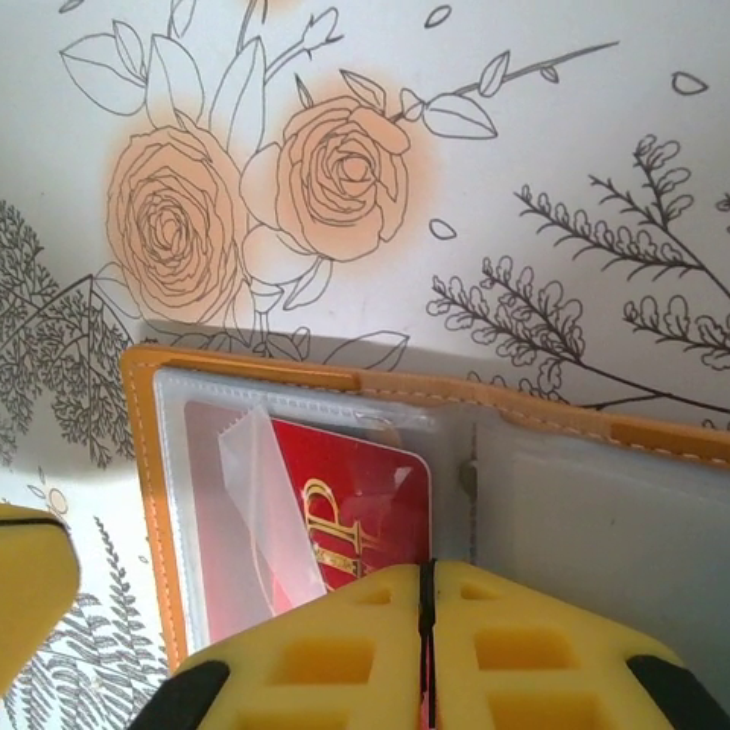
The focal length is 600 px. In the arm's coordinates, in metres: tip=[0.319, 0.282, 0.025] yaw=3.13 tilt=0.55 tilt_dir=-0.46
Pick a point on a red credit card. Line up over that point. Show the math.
Red credit card: at (361, 490)
Spot straight below the gripper: (457, 556)
Offset right in the picture ≈ -0.013 m
Offset up in the picture ≈ 0.014 m
Picture right, in the arm's axes = (cos(yaw), sin(yaw)) = (cos(3.13), sin(3.13)) = (-1.000, 0.012)
Picture up, in the arm's axes = (-sin(yaw), cos(yaw)) = (-0.012, -1.000)
Move = offset right × picture right + offset up × picture up = -0.013 × (-1.000, 0.012) + 0.014 × (-0.012, -1.000) = (0.013, -0.014) m
Goal = tip + move = (0.319, 0.282) + (0.013, -0.014) = (0.332, 0.268) m
Length of the move = √(0.013² + (-0.014)²) = 0.019 m
Lined up to begin with (within 0.02 m)? 0.019 < 0.02, so yes
